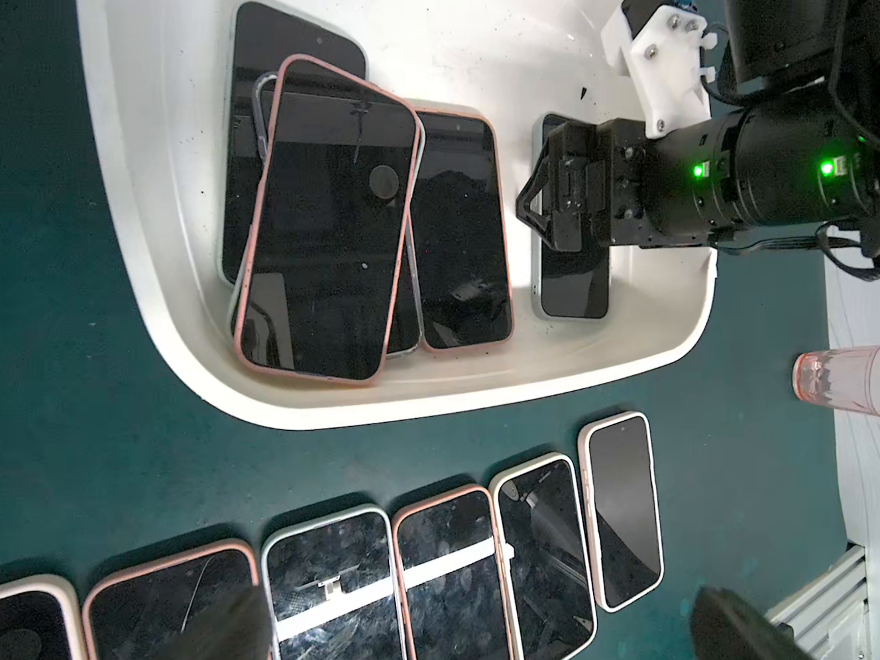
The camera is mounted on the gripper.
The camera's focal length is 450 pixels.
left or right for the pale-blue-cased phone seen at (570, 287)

Right

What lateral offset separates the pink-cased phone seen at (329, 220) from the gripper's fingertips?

7.6 cm left

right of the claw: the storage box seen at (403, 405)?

No

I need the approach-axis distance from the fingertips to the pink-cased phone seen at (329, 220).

16.4 cm

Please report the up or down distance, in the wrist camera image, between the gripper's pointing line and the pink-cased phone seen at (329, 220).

4.8 cm up

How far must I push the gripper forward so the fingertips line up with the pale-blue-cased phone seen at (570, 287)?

27.6 cm

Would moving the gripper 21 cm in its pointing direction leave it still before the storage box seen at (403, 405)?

No

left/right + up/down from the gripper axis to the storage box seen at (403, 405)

3.8 cm left, 2.3 cm down

